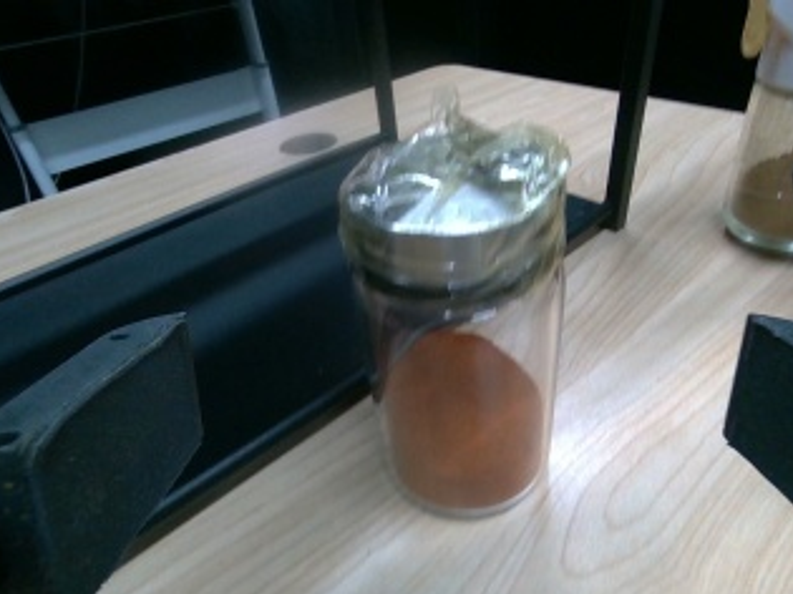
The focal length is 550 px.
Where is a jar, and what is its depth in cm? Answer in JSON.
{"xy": [456, 328], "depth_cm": 13.6}
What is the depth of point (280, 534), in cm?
17.7
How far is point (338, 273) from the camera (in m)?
0.27
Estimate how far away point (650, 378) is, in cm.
21.8
